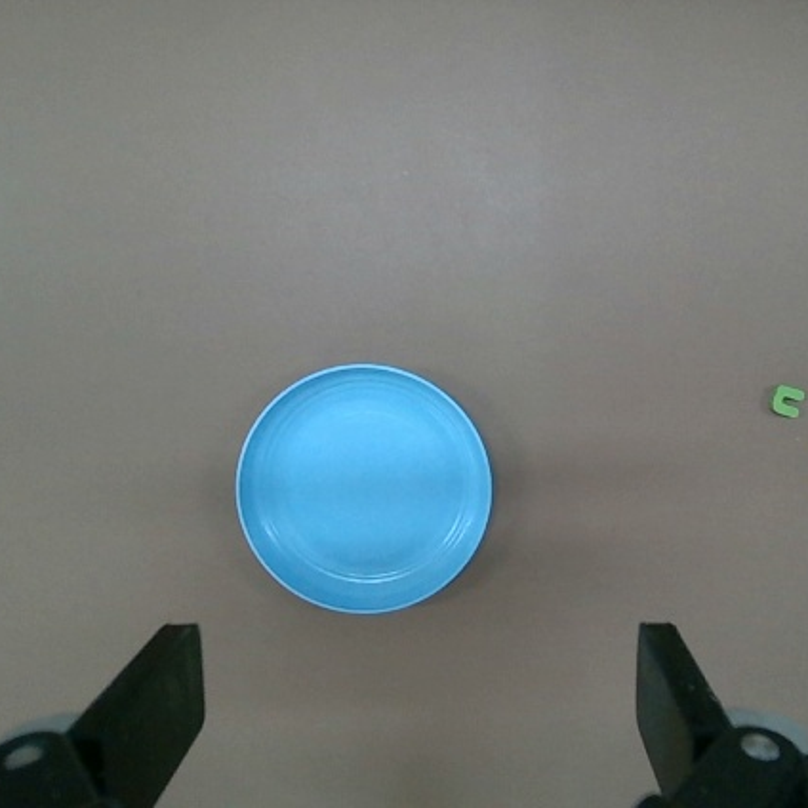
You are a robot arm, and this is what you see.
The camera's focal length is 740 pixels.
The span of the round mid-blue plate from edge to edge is 20 centimetres.
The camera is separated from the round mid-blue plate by 59 centimetres.
